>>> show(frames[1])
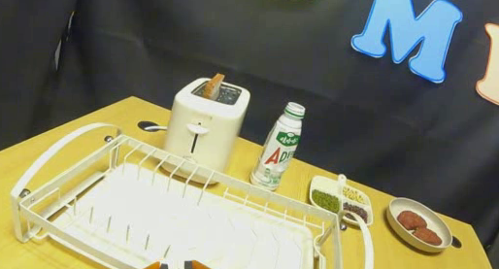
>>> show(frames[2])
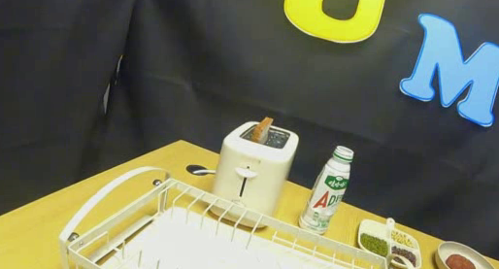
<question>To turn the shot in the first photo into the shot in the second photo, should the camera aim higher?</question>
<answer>yes</answer>
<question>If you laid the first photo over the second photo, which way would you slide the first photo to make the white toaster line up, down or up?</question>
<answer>down</answer>
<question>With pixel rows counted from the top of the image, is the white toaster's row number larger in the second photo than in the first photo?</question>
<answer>yes</answer>
